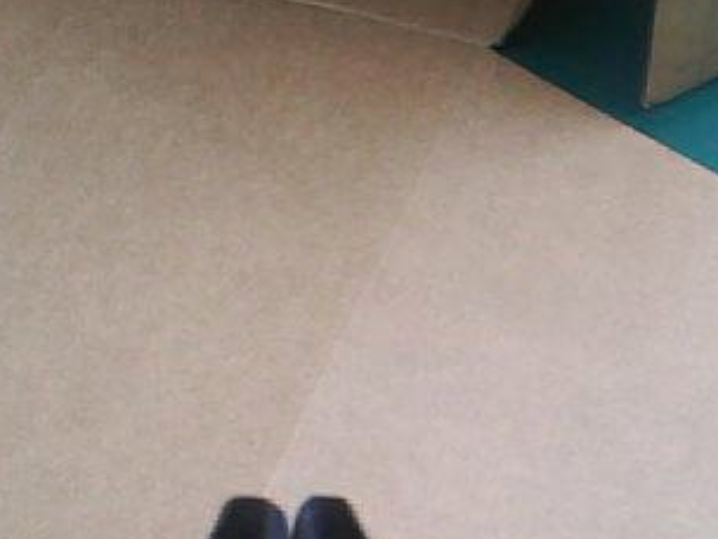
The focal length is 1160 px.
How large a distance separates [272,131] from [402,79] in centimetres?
3.9

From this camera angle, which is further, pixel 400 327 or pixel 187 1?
pixel 187 1

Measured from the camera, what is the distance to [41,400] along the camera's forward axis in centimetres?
27.2

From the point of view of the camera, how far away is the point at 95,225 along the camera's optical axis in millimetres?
299

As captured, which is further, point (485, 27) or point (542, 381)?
point (485, 27)

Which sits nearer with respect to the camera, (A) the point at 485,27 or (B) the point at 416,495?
(B) the point at 416,495

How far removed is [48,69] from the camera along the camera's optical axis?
1.082 feet

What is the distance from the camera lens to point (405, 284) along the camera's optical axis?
28.7cm

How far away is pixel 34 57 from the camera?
0.333 meters

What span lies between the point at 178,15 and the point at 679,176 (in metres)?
0.148

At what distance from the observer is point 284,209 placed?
300 millimetres

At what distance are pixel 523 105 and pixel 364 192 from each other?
0.050 metres

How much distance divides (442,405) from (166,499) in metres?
0.066

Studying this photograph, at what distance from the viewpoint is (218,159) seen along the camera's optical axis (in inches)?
12.20

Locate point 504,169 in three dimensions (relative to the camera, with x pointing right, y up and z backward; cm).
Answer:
(3.7, 2.6, -30.4)

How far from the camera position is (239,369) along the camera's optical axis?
0.275m

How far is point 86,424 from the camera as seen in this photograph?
0.269m

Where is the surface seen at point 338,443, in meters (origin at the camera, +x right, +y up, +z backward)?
(-0.005, -0.039, -0.264)

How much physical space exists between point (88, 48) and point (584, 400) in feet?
0.565

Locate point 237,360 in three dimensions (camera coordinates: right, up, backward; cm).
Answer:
(-2.9, -2.2, -27.7)

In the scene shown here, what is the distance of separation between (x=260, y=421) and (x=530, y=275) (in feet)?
0.245
